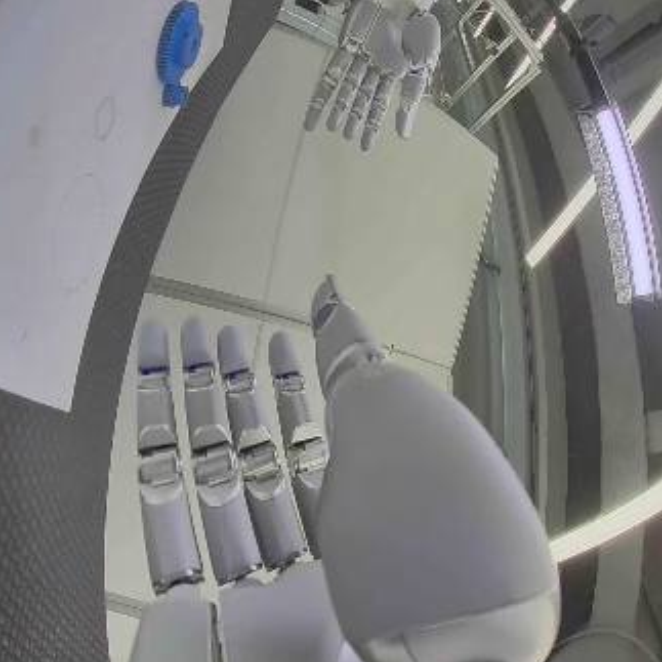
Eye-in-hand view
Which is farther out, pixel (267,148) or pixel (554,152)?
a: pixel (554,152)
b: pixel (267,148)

a: pixel (554,152)

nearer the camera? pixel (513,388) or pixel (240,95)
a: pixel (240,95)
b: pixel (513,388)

a: pixel (240,95)

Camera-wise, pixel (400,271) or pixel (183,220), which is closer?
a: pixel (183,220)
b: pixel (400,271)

a: pixel (183,220)

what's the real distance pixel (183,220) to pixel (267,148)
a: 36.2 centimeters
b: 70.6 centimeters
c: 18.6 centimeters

a: 36.2 centimeters

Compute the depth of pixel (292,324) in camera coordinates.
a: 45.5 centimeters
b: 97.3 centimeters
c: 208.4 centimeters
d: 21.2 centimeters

b: 97.3 centimeters

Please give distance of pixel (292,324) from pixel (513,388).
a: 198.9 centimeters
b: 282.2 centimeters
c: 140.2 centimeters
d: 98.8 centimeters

a: 198.9 centimeters

